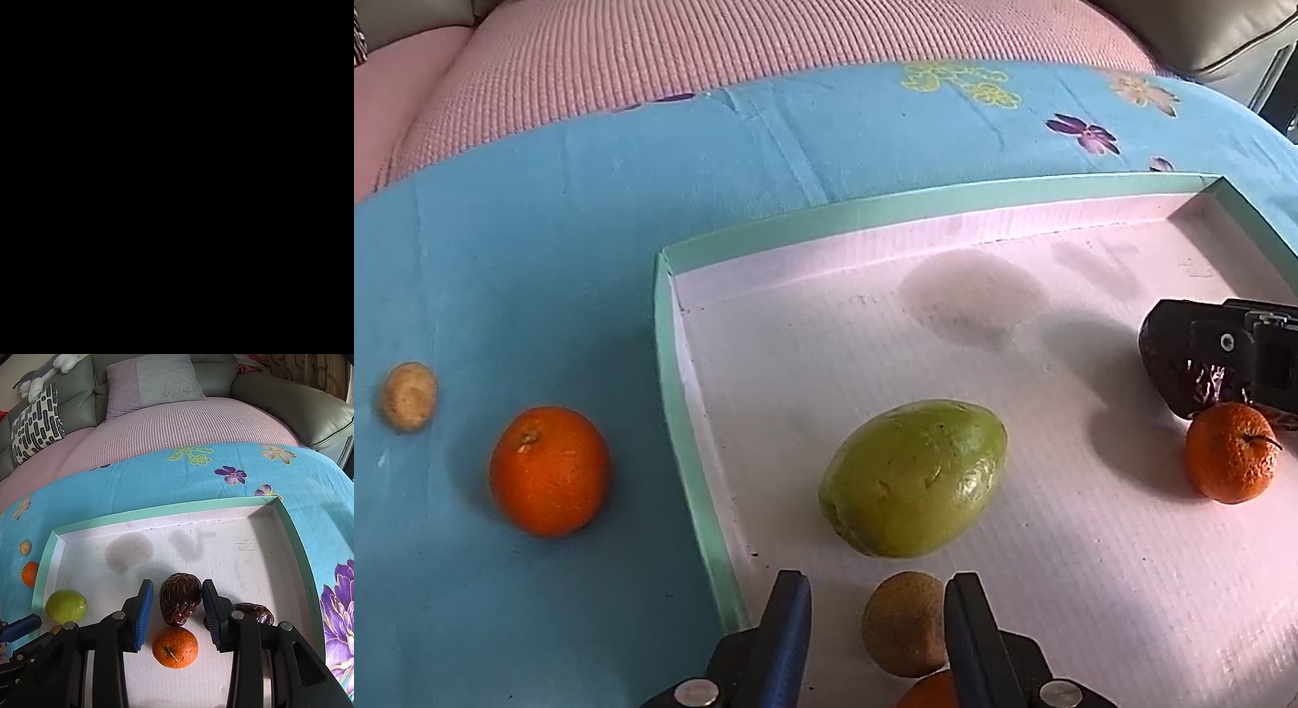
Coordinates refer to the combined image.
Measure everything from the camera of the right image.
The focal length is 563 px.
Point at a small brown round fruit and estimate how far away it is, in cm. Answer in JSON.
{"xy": [906, 623], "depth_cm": 12.9}
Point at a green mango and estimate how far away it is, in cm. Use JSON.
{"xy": [913, 477], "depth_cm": 13.2}
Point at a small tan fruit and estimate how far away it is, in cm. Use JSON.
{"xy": [409, 396], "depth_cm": 15.2}
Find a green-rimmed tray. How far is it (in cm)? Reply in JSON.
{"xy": [670, 381], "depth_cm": 14.8}
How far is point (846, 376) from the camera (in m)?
0.187
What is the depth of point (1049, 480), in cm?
17.6
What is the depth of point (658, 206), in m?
0.223
